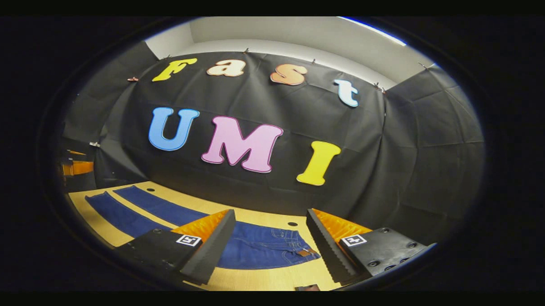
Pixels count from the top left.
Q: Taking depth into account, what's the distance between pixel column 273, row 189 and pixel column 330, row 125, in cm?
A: 48.0cm
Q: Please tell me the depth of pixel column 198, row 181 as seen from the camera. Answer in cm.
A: 68.6cm
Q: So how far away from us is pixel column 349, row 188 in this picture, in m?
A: 0.734m
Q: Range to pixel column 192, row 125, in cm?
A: 66.3cm
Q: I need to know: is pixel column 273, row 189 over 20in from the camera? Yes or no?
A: Yes
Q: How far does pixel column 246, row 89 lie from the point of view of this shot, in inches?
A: 26.3in
